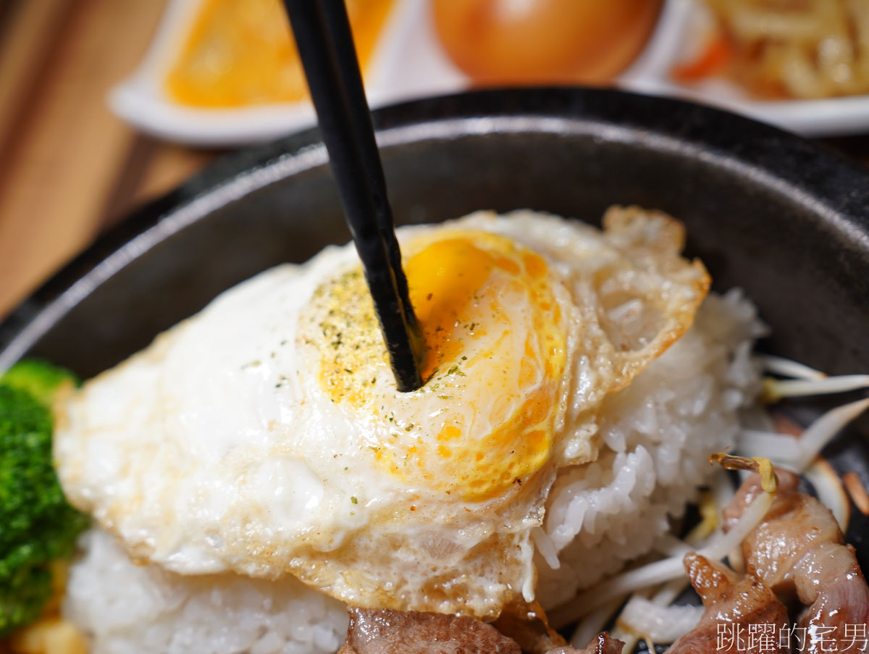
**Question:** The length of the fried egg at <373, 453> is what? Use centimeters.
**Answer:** 10.6 centimeters

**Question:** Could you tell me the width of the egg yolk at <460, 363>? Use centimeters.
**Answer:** 4.2 centimeters

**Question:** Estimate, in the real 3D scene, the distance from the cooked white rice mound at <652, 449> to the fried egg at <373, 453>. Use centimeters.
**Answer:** 5.0 centimeters

